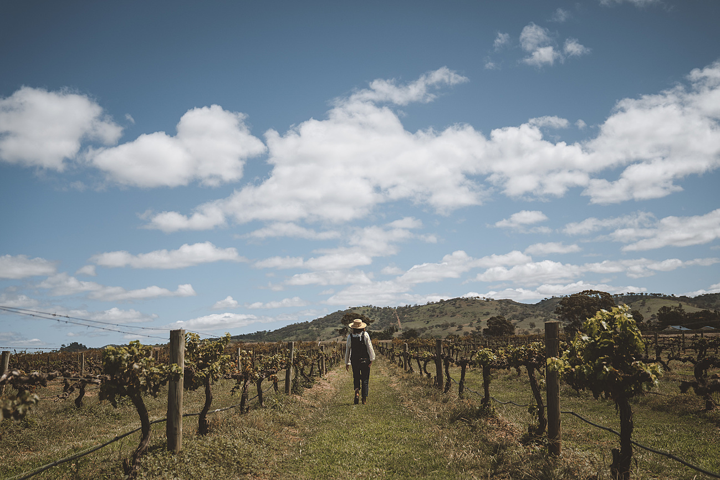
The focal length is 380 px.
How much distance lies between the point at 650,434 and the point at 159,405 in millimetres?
16817

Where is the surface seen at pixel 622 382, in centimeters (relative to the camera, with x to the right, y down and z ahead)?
(366, 198, 530)

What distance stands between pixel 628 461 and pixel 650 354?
3556 cm

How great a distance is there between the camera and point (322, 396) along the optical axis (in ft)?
52.6

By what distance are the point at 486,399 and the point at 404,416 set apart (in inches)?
90.1

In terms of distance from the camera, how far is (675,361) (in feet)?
88.8

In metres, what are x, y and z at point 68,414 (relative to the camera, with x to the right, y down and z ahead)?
(-10.93, 6.54, 14.27)

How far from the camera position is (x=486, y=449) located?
23.6ft

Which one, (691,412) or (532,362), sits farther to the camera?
(691,412)

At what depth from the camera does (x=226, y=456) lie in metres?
6.67

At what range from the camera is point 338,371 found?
106 ft

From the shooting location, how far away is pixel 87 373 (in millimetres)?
24469

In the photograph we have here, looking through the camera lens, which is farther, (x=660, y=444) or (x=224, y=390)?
(x=224, y=390)

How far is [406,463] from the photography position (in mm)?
6797

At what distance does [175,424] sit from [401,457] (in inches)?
162

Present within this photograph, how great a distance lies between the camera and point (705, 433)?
1000cm

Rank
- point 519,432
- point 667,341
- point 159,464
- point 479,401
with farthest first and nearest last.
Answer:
point 667,341, point 479,401, point 519,432, point 159,464

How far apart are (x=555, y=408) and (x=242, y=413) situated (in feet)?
25.0

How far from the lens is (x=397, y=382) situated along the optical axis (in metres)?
20.7

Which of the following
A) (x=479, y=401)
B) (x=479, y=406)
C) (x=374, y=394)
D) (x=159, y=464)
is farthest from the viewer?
(x=374, y=394)

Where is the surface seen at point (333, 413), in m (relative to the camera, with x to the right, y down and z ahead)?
(-0.80, 5.34, 11.70)

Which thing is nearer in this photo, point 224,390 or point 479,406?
point 479,406

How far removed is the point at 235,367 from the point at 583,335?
8.44m
